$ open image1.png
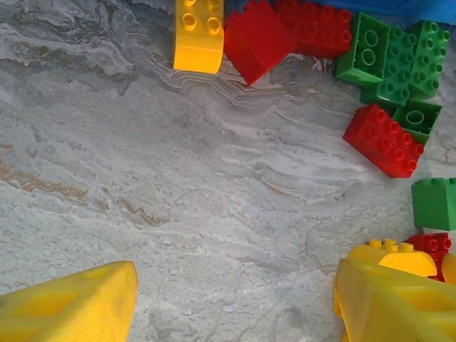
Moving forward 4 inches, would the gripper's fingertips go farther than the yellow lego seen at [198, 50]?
no
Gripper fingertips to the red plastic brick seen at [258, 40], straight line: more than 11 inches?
no
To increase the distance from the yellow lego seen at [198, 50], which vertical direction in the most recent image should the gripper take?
down
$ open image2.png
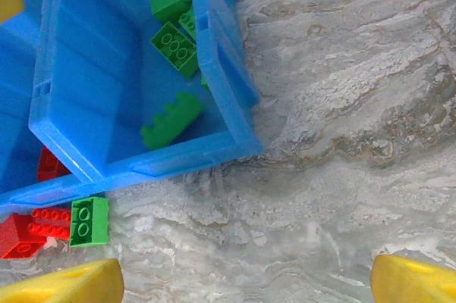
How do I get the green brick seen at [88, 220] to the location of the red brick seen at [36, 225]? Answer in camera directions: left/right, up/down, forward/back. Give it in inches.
left by 2.7 inches; down by 0.4 inches; forward by 0.8 inches
